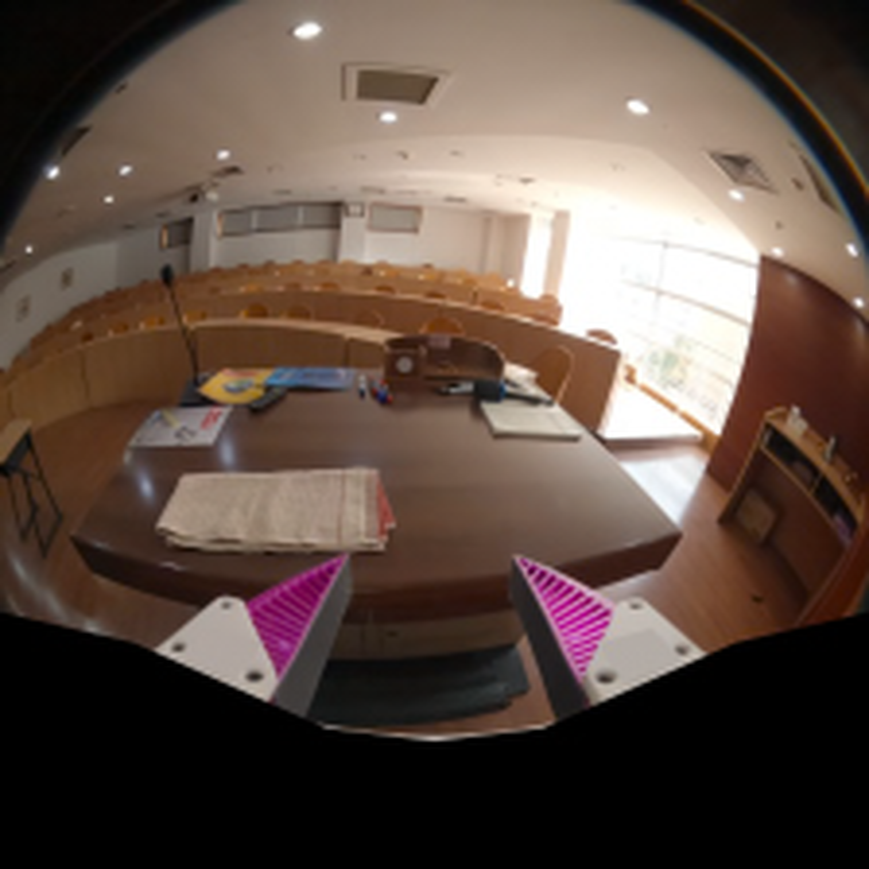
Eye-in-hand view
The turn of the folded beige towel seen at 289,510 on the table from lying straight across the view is 14°.
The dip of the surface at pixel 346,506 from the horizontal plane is 2°.
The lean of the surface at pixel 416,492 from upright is 90°.
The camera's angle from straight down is 62°.
